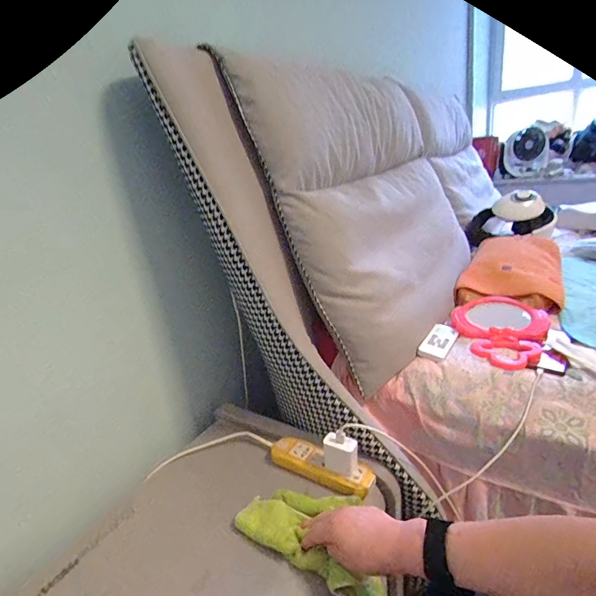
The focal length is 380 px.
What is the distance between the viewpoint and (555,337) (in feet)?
2.54

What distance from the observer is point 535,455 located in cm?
62.9

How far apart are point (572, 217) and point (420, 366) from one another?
1225mm

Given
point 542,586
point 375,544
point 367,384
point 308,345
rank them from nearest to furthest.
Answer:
1. point 542,586
2. point 375,544
3. point 308,345
4. point 367,384

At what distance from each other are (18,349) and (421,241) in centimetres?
92.8

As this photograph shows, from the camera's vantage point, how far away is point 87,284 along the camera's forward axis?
67.9 centimetres

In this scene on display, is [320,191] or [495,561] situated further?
[320,191]

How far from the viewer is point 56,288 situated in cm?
66.5

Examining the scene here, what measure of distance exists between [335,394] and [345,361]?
122 millimetres

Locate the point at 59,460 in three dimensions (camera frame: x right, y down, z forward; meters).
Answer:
(-0.438, 0.299, 0.695)

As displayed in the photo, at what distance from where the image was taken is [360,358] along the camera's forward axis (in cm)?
71.9

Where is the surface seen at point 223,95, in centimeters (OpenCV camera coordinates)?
(-12.8, -34.8, 65.3)

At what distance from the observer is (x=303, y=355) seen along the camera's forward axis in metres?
0.63

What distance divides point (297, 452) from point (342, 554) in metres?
0.21

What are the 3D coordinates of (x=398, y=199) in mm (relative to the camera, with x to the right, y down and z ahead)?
(260, -254, 978)

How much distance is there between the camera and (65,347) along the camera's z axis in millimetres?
691

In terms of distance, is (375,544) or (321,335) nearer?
(375,544)

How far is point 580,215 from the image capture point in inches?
60.14

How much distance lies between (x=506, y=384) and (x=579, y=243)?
0.97 m

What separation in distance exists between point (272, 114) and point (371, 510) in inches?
24.41

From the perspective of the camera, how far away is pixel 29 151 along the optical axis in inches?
22.72

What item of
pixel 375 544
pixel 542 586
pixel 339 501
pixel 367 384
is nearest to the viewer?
pixel 542 586

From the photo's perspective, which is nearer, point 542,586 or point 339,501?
point 542,586
